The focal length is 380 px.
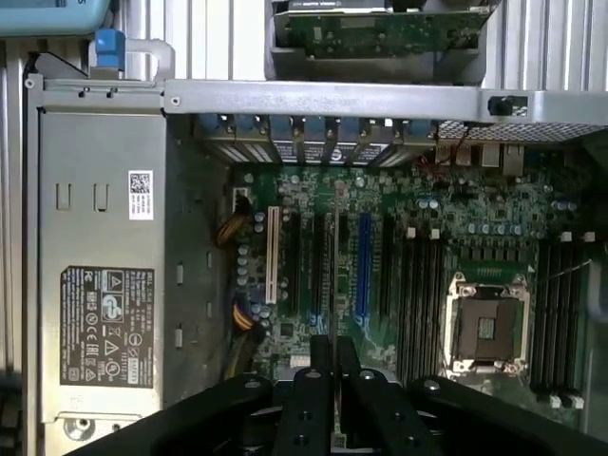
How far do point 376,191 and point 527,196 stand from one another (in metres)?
0.14

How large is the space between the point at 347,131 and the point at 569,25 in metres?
0.30

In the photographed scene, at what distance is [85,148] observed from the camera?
194mm

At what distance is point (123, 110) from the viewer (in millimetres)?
191

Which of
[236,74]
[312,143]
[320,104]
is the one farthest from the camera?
[236,74]

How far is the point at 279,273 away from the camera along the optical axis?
34.2 centimetres

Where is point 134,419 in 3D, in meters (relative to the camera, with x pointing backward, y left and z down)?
(-0.201, 0.092, 0.102)

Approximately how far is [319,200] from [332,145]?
9.8cm

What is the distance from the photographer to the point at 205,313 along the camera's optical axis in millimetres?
281

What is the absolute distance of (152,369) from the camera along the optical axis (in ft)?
0.66

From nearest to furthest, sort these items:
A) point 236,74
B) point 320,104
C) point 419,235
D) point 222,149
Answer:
point 320,104 < point 222,149 < point 419,235 < point 236,74

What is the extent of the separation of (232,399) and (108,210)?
0.470 ft

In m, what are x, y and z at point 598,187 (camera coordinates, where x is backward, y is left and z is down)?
(-0.330, -0.263, -0.040)

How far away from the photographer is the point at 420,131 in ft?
0.73

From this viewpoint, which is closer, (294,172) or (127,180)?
(127,180)

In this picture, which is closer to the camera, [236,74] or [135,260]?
[135,260]

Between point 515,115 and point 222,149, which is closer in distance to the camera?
point 515,115

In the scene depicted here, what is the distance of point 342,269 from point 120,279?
7.78 inches

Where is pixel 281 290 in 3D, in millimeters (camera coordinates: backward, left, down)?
(-343, 20, 53)

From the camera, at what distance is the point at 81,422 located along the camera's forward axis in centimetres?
20.1

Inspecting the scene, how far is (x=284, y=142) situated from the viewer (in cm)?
23.5

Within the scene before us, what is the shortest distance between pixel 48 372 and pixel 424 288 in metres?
0.28

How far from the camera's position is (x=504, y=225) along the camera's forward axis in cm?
33.8
